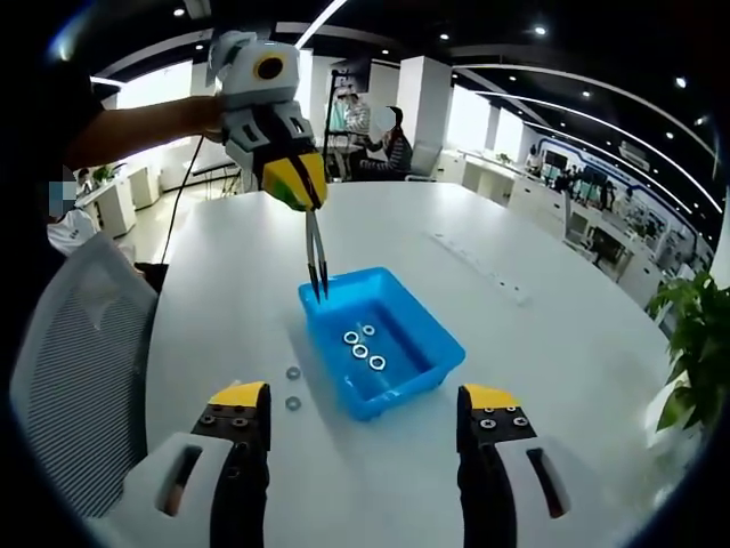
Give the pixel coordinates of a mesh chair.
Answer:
[69,378]

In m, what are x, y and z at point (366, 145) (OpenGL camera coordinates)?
(-0.001, 1.320, -2.120)

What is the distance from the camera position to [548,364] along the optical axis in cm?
26.3

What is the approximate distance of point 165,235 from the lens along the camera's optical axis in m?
1.869

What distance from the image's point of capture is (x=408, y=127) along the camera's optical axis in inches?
143.81

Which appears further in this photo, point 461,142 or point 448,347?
point 461,142

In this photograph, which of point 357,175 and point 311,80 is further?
point 311,80

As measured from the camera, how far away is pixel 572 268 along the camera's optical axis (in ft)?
1.758

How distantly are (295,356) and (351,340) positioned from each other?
69mm

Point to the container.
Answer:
(439, 331)

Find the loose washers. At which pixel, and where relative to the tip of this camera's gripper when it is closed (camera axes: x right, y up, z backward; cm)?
(293, 372), offset (-8.3, -3.9, -11.4)

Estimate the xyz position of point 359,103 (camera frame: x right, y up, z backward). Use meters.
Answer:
(-0.063, 1.589, -1.756)

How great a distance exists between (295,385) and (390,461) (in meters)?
0.123

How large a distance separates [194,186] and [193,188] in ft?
0.495

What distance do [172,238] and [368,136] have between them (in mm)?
2161

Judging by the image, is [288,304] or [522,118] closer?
[288,304]

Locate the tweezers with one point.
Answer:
[316,257]

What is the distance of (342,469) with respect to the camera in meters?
0.161

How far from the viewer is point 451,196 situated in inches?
34.82

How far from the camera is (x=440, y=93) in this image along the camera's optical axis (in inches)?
130.23

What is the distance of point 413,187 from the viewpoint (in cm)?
92.0
